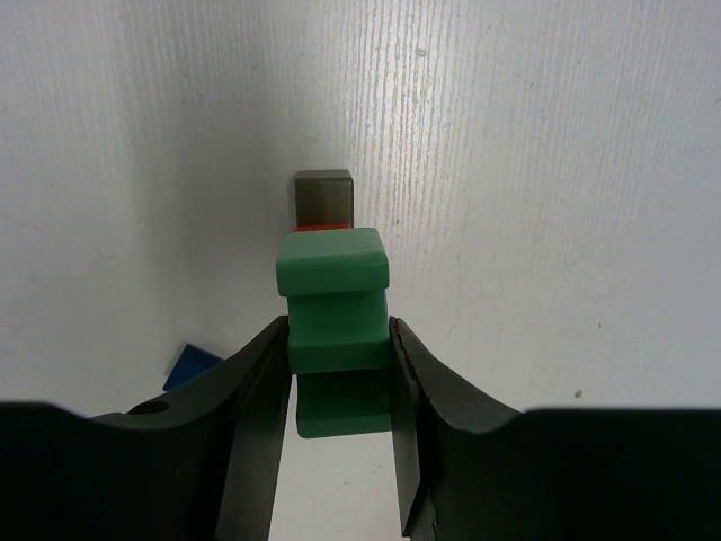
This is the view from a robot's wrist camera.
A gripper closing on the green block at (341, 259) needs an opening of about 3.0 centimeters.
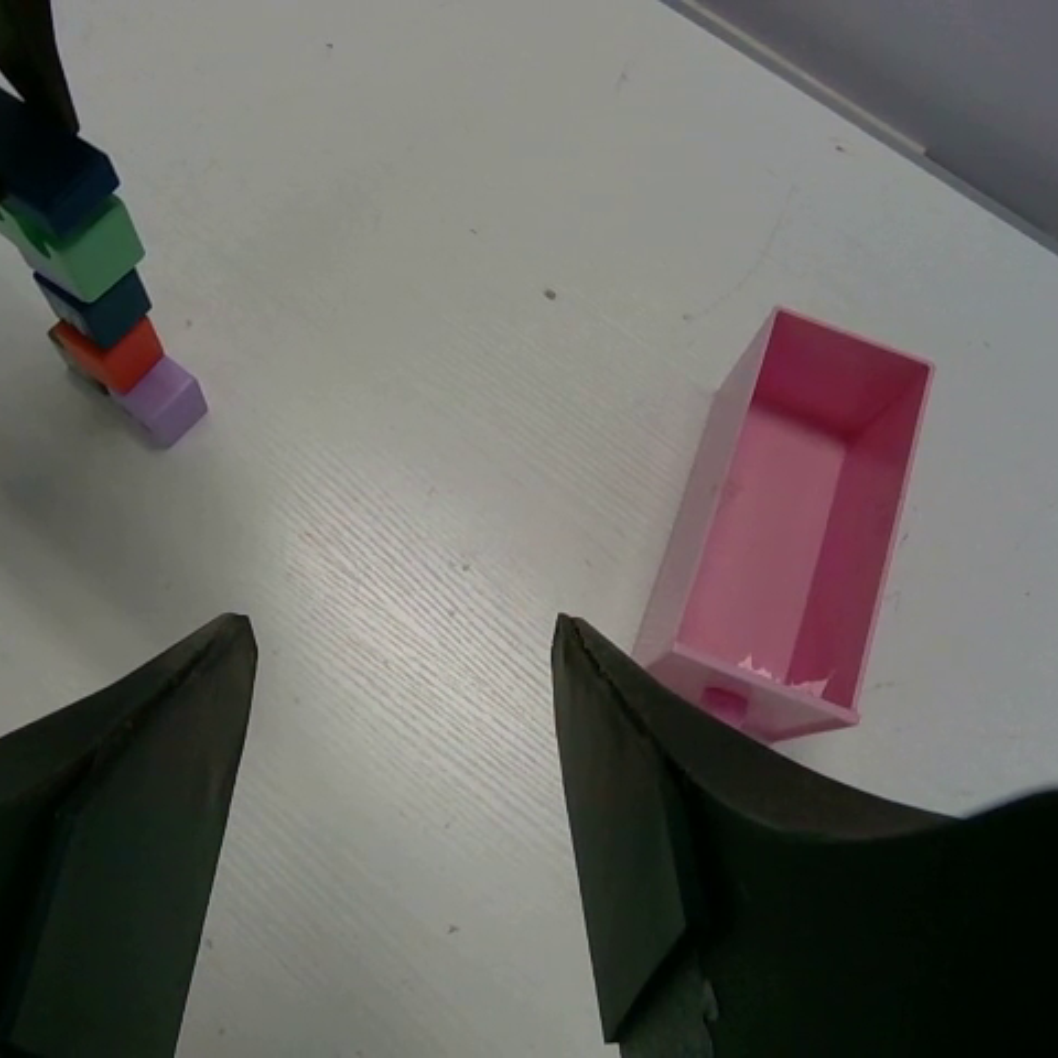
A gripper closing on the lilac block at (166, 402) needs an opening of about 3.1 centimeters.
